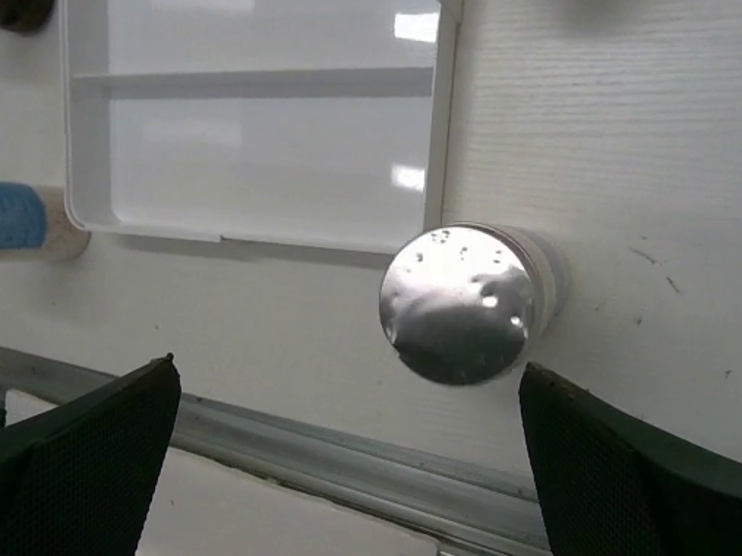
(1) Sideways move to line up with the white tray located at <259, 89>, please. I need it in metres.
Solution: Left by 0.070 metres
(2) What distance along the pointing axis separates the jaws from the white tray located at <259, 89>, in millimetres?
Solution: About 269 millimetres
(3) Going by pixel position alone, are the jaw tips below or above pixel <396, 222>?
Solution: Below
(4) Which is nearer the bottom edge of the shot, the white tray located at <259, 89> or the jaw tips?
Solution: The jaw tips
